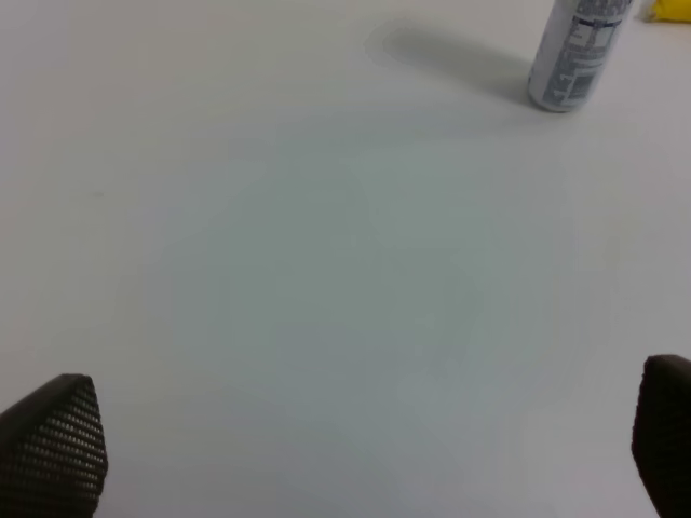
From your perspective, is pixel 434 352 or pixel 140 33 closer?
pixel 434 352

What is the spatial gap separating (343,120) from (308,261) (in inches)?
5.05

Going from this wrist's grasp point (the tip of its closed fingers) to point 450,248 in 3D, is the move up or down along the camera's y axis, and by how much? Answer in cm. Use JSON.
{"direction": "up", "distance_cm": 3.5}

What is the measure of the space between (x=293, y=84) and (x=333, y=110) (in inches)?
1.60

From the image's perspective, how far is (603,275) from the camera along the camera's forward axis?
16.22 inches

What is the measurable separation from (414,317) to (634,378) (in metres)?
0.126

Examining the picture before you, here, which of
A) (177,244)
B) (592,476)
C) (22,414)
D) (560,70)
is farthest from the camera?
(560,70)

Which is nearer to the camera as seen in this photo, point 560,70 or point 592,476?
point 592,476

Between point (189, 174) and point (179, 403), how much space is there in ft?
0.541

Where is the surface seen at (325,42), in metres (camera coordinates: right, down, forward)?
(-0.019, -0.175, 0.531)

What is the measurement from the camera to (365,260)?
412 millimetres

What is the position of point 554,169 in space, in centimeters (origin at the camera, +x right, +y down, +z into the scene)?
(14.4, -6.3, 46.3)

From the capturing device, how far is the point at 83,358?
1.211ft

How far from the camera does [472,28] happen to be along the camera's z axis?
548 millimetres

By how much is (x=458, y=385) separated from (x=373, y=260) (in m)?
0.095

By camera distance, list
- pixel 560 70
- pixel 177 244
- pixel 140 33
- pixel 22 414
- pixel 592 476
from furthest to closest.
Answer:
pixel 140 33, pixel 560 70, pixel 177 244, pixel 592 476, pixel 22 414

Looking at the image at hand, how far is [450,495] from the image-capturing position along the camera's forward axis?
33.1 centimetres

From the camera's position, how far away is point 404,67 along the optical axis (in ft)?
1.700

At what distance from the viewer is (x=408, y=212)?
43.6cm

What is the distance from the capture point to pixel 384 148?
1.540ft

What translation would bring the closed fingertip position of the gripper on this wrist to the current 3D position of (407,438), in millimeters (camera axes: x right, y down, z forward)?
(27, 66, 227)

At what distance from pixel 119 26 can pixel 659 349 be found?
1.501ft

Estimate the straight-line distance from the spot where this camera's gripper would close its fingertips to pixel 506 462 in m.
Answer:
0.247

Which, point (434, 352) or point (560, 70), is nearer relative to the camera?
point (434, 352)

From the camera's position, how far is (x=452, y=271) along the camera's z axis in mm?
409

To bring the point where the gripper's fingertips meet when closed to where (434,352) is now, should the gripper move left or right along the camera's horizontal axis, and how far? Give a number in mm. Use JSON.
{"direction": "right", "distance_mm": 45}

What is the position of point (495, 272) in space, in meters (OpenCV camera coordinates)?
(0.091, 0.008, 0.410)
